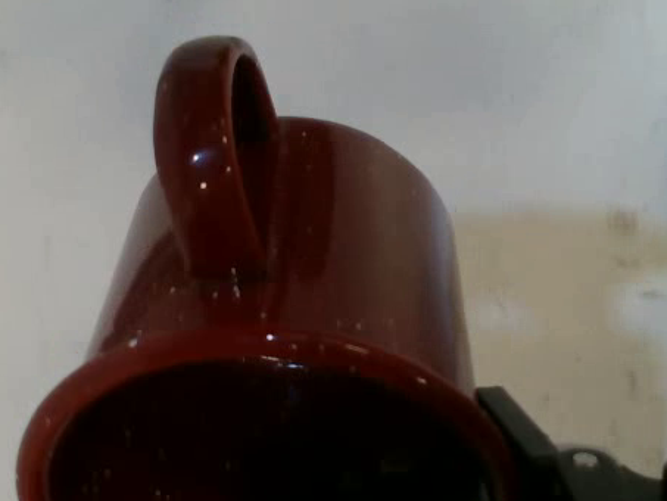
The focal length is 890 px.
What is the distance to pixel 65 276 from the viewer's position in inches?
14.59

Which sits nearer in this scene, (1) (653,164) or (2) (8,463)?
(1) (653,164)

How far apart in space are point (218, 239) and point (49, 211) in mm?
257

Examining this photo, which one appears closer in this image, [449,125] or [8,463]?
[449,125]

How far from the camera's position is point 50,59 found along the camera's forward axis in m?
0.362

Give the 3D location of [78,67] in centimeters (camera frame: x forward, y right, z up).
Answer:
(35.9, -10.2, 7.3)

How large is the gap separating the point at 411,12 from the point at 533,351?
0.416 feet

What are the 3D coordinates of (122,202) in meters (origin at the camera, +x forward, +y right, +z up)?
(0.359, -0.085, 0.019)

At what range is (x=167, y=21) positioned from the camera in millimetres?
347

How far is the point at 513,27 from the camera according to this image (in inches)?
12.07

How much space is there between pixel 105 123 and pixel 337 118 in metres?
0.098

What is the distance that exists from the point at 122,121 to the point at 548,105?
16.4 cm

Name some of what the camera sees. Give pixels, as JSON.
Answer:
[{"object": "red mug", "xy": [286, 357]}]

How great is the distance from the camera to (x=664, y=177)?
0.978 feet

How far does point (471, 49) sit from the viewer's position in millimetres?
312

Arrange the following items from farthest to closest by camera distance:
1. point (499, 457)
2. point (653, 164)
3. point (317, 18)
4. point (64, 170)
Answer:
point (64, 170), point (317, 18), point (653, 164), point (499, 457)

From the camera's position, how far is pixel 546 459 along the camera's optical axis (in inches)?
5.60

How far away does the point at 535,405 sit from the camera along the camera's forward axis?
0.319 m
